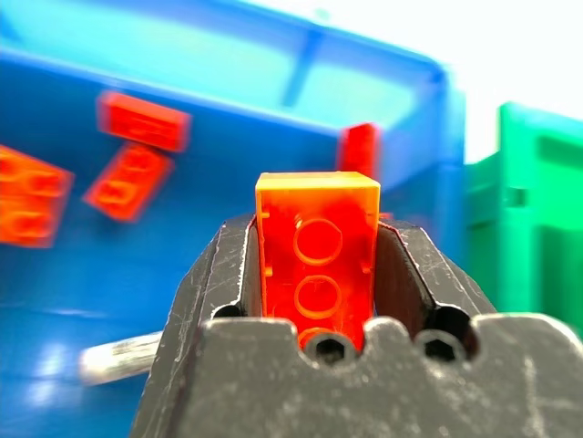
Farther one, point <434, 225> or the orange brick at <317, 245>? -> Point <434, 225>
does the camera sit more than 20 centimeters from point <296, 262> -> Nope
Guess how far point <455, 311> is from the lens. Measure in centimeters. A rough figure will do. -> Around 6 centimeters
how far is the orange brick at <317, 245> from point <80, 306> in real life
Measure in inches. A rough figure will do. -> Around 5 inches
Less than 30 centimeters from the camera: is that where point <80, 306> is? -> Yep
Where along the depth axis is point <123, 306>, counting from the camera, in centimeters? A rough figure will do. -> Around 16 centimeters
